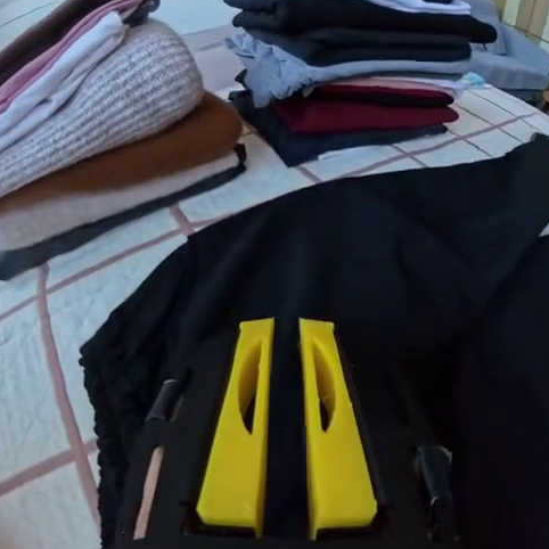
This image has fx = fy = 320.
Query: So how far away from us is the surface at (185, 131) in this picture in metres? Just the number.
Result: 0.431
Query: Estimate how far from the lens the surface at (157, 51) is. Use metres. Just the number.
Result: 0.330
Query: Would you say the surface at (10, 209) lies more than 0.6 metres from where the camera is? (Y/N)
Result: N
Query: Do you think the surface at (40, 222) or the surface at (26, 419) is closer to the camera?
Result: surface at (26, 419)
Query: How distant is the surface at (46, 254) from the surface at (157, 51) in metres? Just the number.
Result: 0.329
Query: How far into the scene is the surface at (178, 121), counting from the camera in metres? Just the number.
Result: 0.427
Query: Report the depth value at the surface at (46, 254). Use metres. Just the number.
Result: 0.422
